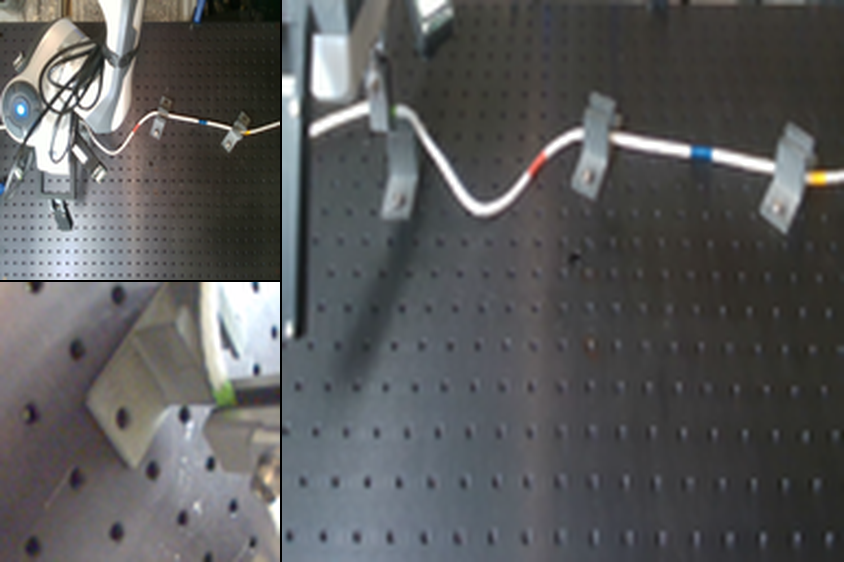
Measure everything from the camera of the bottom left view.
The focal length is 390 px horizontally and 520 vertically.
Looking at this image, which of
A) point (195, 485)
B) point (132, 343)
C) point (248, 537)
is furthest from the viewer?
point (248, 537)

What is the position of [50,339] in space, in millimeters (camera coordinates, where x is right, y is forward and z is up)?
(-30, 128, 21)

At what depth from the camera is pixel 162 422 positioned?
6.22 inches

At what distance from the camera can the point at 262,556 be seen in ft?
0.67

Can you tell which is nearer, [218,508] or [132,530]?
[132,530]

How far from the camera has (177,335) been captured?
0.13 metres

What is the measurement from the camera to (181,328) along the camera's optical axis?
126 mm

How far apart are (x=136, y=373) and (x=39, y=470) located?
4.5cm

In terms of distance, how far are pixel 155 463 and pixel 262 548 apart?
0.09 meters

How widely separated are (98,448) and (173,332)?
0.135ft

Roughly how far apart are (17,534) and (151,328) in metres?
0.07

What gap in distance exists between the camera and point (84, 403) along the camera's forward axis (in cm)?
13.7

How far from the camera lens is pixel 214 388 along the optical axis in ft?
0.44

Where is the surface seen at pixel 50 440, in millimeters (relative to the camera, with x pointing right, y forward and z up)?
(-30, 130, -5)

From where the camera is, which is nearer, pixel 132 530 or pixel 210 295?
pixel 210 295

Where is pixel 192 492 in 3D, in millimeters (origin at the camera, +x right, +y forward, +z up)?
(23, 169, -23)

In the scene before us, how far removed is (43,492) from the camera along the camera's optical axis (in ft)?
0.42

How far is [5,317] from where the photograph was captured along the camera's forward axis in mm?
119

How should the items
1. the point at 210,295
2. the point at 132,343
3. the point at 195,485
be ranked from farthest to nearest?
the point at 195,485
the point at 132,343
the point at 210,295

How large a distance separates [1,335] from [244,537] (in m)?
0.14

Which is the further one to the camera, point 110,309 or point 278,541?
point 278,541

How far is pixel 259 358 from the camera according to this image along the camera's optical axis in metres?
0.20

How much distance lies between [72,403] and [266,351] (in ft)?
0.37
